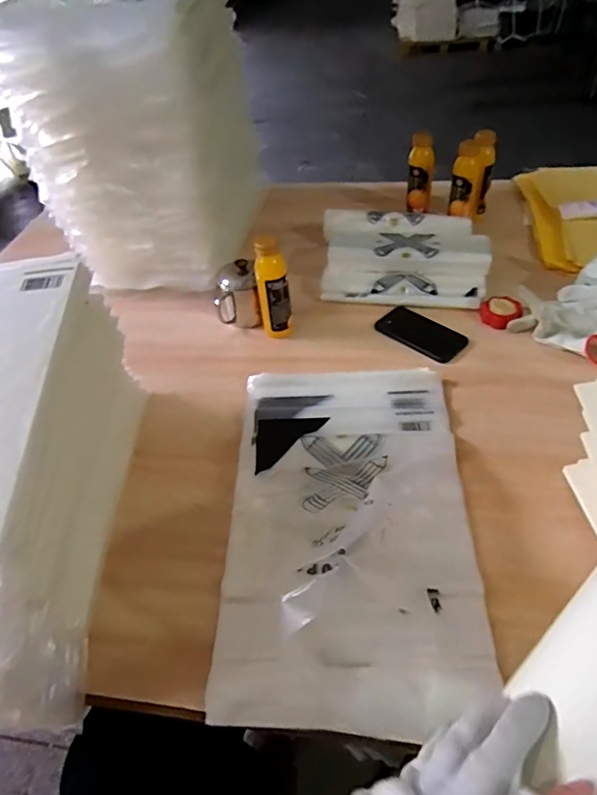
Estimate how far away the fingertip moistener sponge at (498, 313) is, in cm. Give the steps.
Opposite edges: (478, 312), (523, 312)
Actual size ≈ 7.8 cm
Apparent size = 523 − 478 = 45 px
Focal length ≈ 510 px
Distance = focal length × actual size / apparent size = 510 × 7.8 / 45 = 88.4 cm
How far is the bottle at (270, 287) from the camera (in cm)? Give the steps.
Opposite edges: (265, 235), (280, 338)
Actual size ≈ 17.0 cm
Apparent size = √((280 − 265)² + (338 − 235)²) = 104 px
Distance = focal length × actual size / apparent size = 510 × 17.0 / 104 = 83.4 cm
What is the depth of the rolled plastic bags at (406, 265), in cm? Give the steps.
Opposite edges: (327, 254), (491, 264)
Actual size ≈ 31.3 cm
Apparent size = √((491 − 327)² + (264 − 254)²) = 164 px
Distance = focal length × actual size / apparent size = 510 × 31.3 / 164 = 97.3 cm
